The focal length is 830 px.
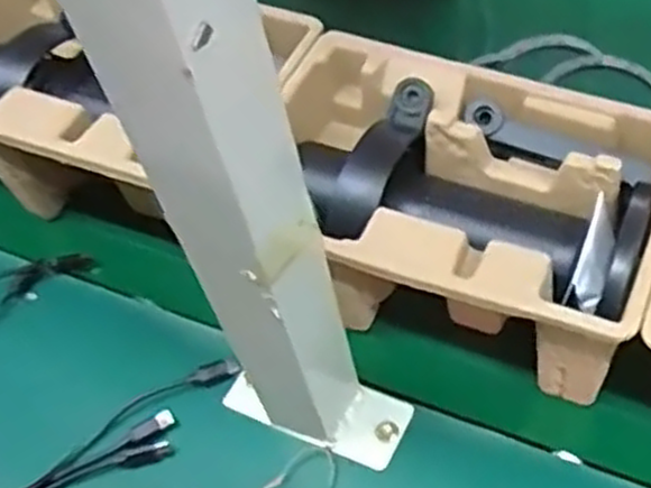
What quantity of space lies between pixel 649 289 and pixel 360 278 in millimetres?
159

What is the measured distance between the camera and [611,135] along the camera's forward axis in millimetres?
439

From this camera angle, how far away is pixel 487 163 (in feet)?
1.501

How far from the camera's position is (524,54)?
60.5 centimetres

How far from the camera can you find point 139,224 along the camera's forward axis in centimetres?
60.8

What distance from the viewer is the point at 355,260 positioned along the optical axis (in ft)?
1.322

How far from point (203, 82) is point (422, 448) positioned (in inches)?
10.58

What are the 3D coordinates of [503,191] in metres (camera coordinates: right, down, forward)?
(0.101, -0.030, 0.460)

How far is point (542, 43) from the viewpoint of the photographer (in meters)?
0.609

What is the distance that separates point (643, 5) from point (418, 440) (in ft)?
1.844

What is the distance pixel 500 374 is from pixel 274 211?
0.235 m

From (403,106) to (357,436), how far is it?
0.184 meters

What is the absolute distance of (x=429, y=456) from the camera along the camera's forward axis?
1.462 feet

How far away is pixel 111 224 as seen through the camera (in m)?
0.612

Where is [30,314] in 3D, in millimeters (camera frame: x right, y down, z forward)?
(-173, 42, 551)

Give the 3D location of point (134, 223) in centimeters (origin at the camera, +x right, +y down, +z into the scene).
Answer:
(-12.6, -1.5, 60.7)

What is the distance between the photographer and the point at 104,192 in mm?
587
